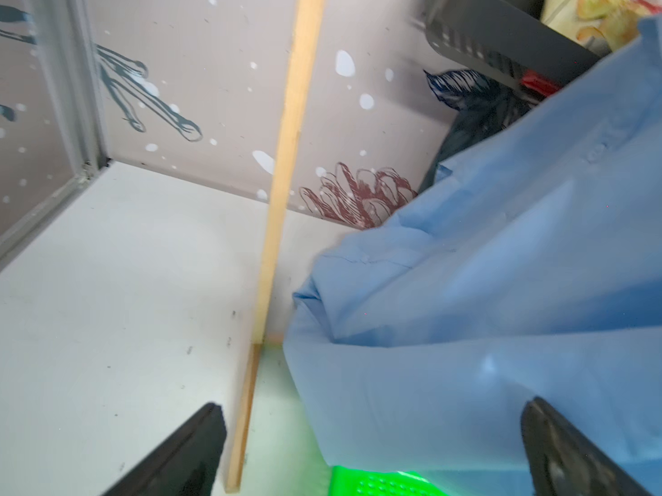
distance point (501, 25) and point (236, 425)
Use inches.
17.4 inches
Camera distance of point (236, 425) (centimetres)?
32.6 centimetres
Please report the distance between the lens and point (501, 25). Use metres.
0.255 metres
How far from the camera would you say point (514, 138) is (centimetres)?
31.6 centimetres
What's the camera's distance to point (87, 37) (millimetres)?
447 millimetres
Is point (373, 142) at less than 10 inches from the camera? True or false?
false
